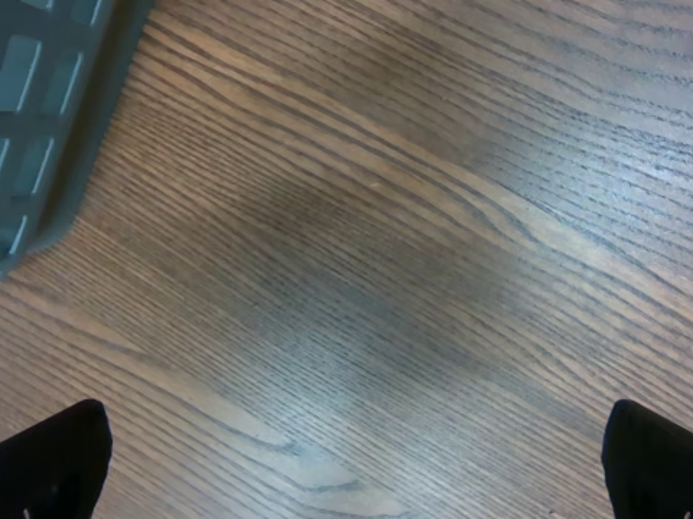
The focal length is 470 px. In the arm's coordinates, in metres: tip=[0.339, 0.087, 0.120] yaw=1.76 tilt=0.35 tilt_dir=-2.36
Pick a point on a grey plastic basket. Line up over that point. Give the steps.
Grey plastic basket: at (6, 120)
Spot straight below the gripper: (403, 288)
Error right in the image ≈ -0.135 m
Error up in the image ≈ 0.069 m
Image right, in the arm's axes = (cos(yaw), sin(yaw)) = (cos(1.76), sin(1.76)) = (-0.188, 0.982)
Image up, in the arm's axes = (-sin(yaw), cos(yaw)) = (-0.982, -0.188)
Move = error right × image right + error up × image up = -0.135 × (-0.188, 0.982) + 0.069 × (-0.982, -0.188) = (-0.042, -0.146) m
New position = tip + move = (0.339, 0.087) + (-0.042, -0.146) = (0.297, -0.059) m
Length of the move = √((-0.042)² + (-0.146)²) = 0.152 m
Lined up to begin with (within 0.02 m)? 0.152 ≥ 0.02, so no
